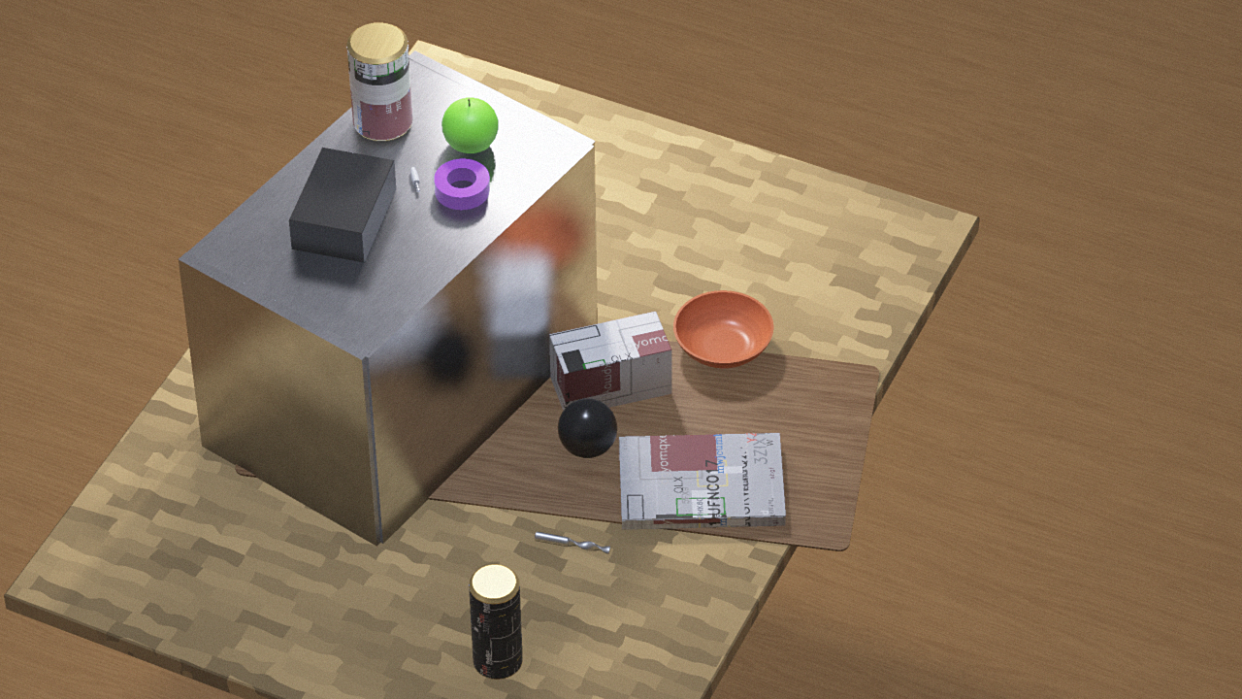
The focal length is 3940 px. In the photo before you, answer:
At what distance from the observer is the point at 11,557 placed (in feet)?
17.54

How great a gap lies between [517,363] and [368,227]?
300 mm

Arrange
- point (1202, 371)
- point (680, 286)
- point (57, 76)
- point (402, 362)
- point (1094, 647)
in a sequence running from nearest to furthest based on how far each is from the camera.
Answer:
1. point (402, 362)
2. point (680, 286)
3. point (1094, 647)
4. point (1202, 371)
5. point (57, 76)

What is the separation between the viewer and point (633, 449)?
4.38 metres

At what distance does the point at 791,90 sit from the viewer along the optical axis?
19.593ft

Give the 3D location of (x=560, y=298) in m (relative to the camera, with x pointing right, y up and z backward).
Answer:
(-0.068, 0.057, -4.416)

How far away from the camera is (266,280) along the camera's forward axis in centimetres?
418.1

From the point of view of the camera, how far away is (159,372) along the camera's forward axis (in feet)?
18.31

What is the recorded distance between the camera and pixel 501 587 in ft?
13.45

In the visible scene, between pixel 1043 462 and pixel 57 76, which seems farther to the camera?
pixel 57 76

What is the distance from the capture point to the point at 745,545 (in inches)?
169.82

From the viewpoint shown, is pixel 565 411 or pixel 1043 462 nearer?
pixel 565 411

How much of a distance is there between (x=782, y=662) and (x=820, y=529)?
0.91 metres

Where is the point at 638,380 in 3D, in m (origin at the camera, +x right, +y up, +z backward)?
(0.020, -0.034, -4.431)

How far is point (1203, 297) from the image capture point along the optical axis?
5666 mm

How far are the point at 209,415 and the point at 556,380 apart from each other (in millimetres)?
394

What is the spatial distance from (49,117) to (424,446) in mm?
1826
